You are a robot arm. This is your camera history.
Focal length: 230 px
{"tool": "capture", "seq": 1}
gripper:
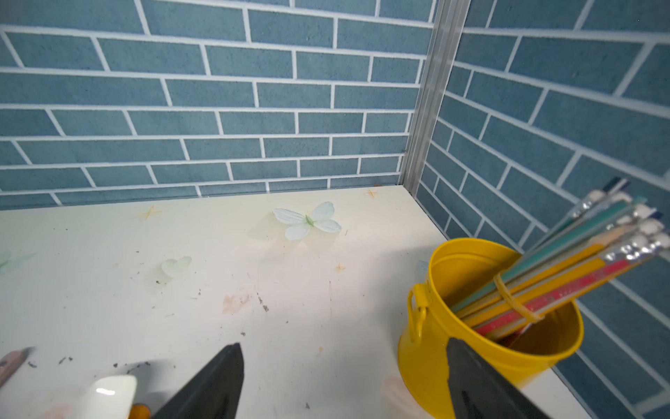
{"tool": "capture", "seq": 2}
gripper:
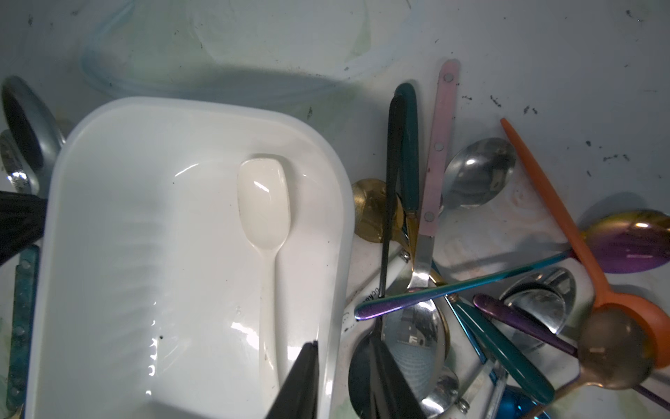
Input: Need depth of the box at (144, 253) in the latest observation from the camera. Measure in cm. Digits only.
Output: 18.1
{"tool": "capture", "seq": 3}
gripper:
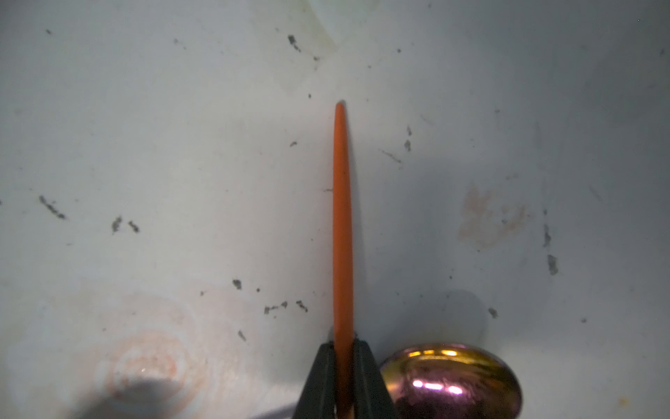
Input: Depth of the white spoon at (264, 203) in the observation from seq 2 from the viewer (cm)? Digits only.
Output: 17.5
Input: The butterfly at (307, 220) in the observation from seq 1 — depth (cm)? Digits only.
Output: 39.7
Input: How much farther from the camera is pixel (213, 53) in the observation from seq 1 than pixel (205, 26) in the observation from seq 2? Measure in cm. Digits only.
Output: 15.4
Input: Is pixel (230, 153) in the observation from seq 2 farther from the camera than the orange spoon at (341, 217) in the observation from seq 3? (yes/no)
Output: yes
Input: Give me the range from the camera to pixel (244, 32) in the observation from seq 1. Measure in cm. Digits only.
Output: 34.2
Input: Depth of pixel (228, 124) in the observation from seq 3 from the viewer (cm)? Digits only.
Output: 8.9
